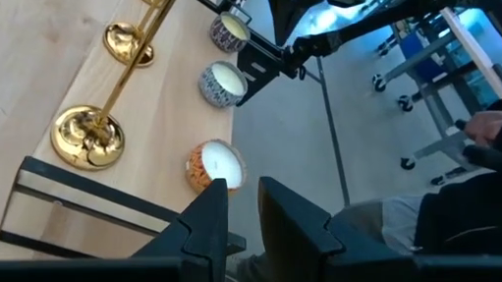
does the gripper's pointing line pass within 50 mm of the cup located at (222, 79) Yes
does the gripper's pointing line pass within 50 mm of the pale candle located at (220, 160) No
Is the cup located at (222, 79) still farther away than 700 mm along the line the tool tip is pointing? No
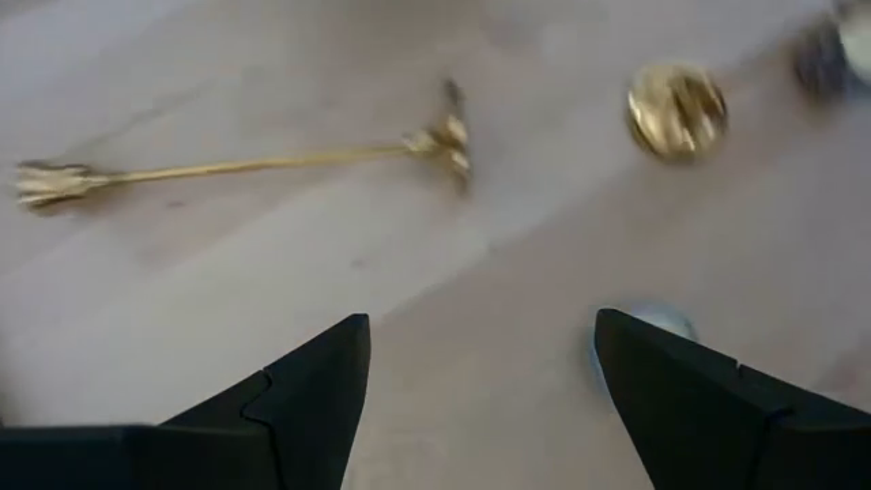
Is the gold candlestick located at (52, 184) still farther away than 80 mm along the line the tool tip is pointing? Yes
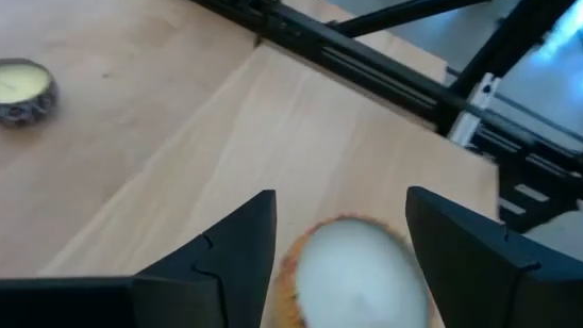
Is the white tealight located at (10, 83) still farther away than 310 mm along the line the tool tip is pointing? No
